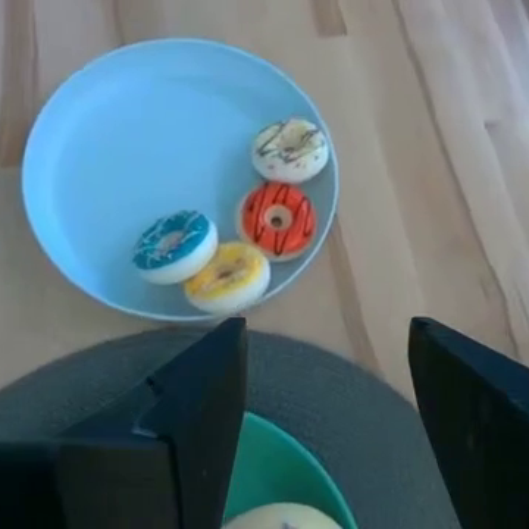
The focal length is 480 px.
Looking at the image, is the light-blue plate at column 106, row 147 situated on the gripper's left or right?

left

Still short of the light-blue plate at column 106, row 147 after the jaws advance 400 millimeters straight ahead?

nope

